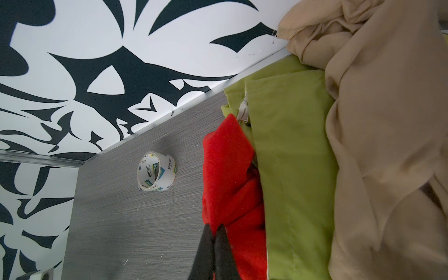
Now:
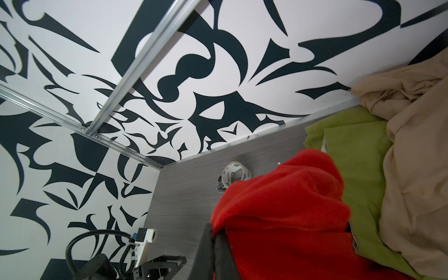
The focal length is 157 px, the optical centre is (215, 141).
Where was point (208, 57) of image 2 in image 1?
out of view
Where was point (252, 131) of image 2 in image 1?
[175, 104]
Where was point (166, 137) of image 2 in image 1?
[59, 128]
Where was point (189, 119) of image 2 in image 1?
[76, 99]
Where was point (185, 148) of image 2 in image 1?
[99, 137]
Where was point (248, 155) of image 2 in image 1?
[172, 138]
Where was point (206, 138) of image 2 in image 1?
[119, 121]
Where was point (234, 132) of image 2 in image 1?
[152, 109]
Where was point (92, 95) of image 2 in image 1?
out of view
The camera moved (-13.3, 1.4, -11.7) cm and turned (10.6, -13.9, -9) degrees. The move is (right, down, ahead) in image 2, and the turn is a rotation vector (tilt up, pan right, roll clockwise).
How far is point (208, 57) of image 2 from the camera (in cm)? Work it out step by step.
Match in image 1: out of view, so can't triangulate
Depth by eye ≈ 39.6 cm
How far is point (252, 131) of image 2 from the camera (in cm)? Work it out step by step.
Match in image 1: (175, 104)
Lens distortion: small
Corrected for the turn = (175, 104) rotated by (-10.6, 13.9, 9) degrees = (218, 132)
Parallax in x = 218 - 252 = -34 px
Pixels from centre = 218 - 215 = 3 px
Depth = (focal length · move right - pixels from centre · move ahead) / parallax = (157 · (-13.3) - 3 · (-11.7)) / (-34) = (-2088.1 - (-35.1)) / (-34) = -2053 / (-34) = 60.4 cm
